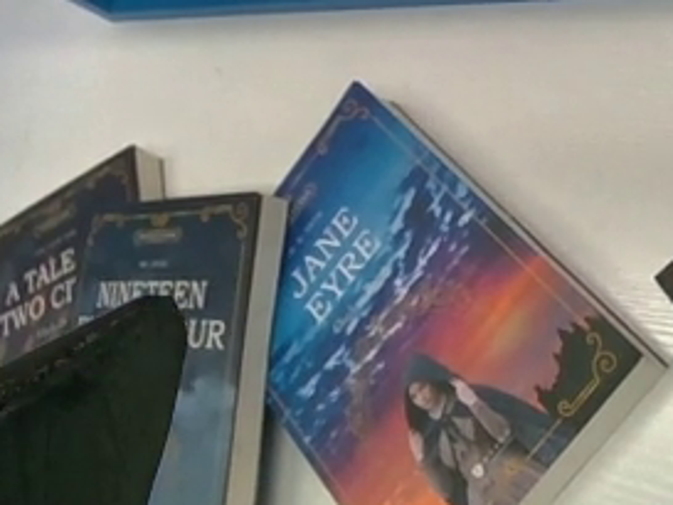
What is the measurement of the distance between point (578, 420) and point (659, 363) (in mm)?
39

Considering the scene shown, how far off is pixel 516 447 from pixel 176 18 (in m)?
0.375

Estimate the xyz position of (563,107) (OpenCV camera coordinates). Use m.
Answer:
(0.106, -0.068, 0.443)

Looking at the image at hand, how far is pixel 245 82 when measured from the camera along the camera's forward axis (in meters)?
0.582

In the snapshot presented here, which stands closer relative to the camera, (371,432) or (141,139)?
(371,432)

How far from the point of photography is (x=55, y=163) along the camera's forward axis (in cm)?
67.7

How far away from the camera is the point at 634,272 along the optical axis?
403mm

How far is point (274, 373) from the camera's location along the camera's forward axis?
48.5 cm

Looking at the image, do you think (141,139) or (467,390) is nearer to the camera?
(467,390)

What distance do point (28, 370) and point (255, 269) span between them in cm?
36.8

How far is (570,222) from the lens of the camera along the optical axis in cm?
42.7

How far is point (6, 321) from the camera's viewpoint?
2.085 feet

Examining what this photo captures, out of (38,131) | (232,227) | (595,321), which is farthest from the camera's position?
(38,131)

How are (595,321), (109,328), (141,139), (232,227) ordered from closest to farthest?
(109,328)
(595,321)
(232,227)
(141,139)

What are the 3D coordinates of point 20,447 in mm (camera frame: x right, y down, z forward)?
(-32, 20, 107)

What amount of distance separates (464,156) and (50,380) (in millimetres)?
375

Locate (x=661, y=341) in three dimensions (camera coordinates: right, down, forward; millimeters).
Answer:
(133, 37, 388)

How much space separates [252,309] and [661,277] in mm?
197

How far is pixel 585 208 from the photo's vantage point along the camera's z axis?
0.424m

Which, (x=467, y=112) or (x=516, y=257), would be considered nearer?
(x=516, y=257)

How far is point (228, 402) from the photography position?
473 millimetres

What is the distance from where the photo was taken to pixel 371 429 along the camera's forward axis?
44.2 centimetres

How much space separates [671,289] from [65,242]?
1.233 feet
